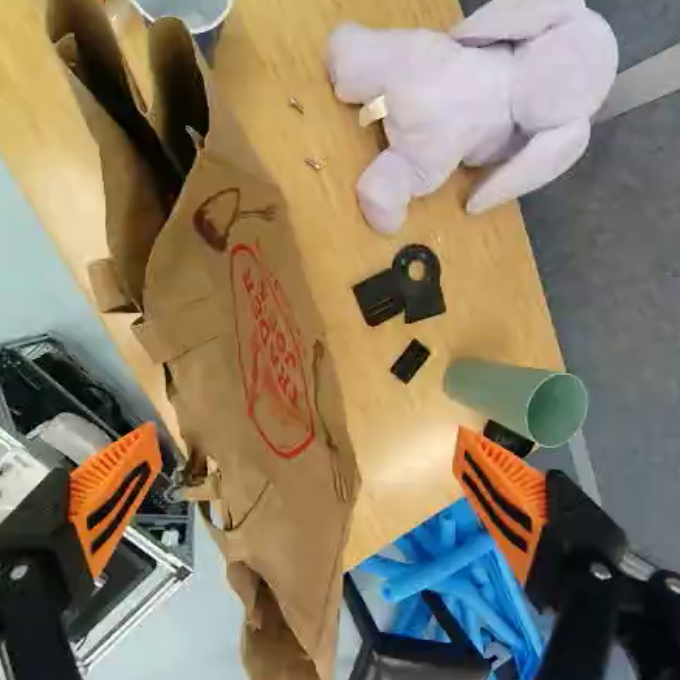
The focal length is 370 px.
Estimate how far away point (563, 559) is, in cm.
10.8
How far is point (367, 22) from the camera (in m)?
0.47
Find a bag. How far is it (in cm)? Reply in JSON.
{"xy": [247, 312], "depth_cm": 29.1}
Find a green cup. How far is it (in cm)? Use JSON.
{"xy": [521, 401], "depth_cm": 41.8}
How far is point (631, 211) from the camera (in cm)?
45.8
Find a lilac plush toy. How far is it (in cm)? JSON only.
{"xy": [484, 87], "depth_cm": 38.0}
